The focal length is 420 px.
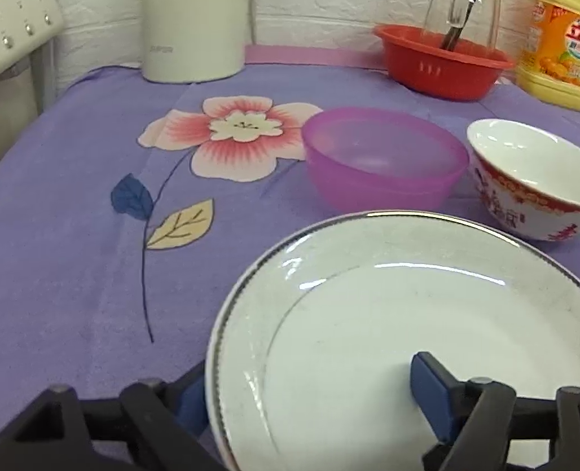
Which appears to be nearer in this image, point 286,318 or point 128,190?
point 286,318

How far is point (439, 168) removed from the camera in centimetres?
25.5

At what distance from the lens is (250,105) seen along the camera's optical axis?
15.16 inches

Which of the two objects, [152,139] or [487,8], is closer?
[152,139]

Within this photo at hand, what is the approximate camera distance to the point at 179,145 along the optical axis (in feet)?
1.03

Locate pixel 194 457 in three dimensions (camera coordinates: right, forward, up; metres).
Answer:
(-0.018, 0.067, -0.039)

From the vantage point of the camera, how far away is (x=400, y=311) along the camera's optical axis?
0.18 metres

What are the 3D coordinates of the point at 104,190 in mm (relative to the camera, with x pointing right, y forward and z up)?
(-125, 263, 31)

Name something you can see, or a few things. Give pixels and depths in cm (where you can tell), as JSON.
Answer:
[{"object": "red-and-white porcelain bowl", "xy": [542, 179]}, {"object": "purple plastic bowl", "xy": [378, 157], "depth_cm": 28.5}, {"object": "purple flowered tablecloth", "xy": [45, 252], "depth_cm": 21.2}, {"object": "large white plate", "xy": [384, 315], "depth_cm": 17.4}]

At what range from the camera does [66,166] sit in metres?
0.29

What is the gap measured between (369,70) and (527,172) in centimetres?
31.9

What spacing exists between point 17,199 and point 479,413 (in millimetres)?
300

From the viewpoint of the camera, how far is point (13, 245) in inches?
8.47

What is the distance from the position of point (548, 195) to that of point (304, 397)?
0.16 meters

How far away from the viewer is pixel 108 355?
6.46 inches

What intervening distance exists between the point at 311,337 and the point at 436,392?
5.8 cm

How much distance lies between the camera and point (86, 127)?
0.35m

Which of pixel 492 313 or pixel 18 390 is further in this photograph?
pixel 492 313
